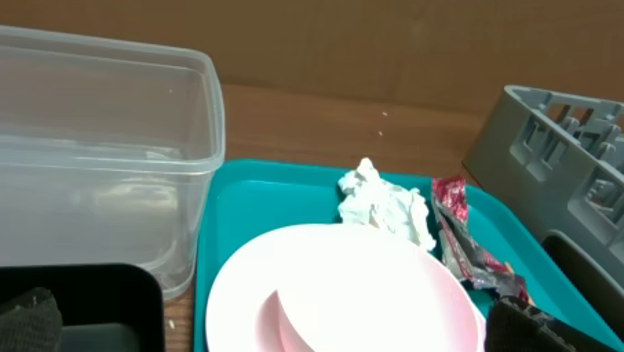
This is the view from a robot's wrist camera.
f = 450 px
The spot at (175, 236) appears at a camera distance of 27.3 centimetres.
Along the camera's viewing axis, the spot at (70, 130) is 39.0 centimetres out.
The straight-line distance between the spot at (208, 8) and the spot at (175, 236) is 37.1 centimetres.
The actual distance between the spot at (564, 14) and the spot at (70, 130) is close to 66.1 centimetres.
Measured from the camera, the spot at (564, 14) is 65.2 centimetres away.
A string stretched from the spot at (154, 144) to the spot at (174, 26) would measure 21.2 centimetres.
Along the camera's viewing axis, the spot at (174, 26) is 55.1 centimetres out.
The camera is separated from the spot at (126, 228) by 25.6 centimetres.
